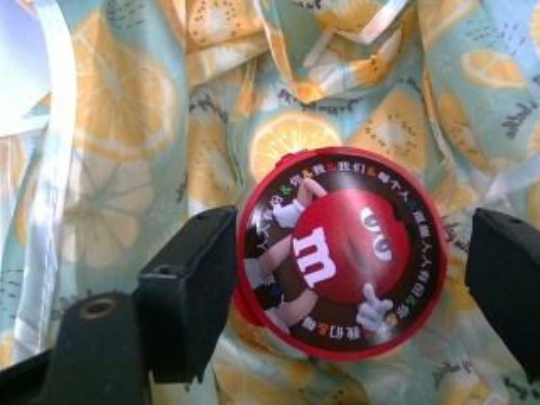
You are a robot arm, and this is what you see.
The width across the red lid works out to 5.7 cm.
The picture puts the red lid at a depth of 10.6 cm.
